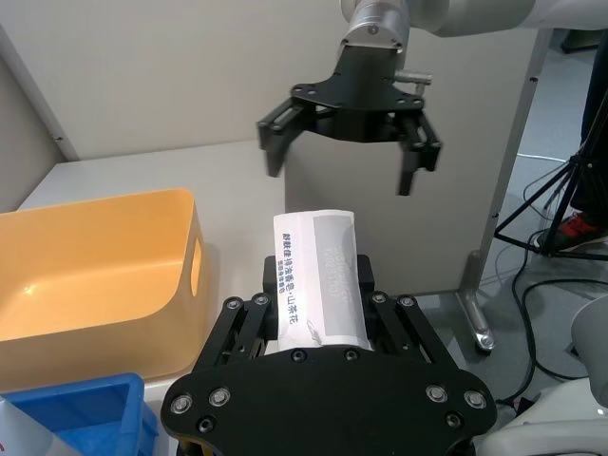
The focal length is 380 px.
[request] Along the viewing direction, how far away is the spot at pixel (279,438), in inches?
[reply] 3.7 inches, roughly.
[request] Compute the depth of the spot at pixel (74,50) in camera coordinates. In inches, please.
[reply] It's roughly 28.1 inches from the lens.
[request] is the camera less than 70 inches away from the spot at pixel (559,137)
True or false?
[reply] false
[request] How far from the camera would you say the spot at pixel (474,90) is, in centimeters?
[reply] Close to 87.2 centimeters.
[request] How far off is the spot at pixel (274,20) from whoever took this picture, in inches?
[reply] I'd say 28.5 inches.
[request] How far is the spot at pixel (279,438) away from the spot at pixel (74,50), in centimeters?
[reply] approx 85.5 centimeters
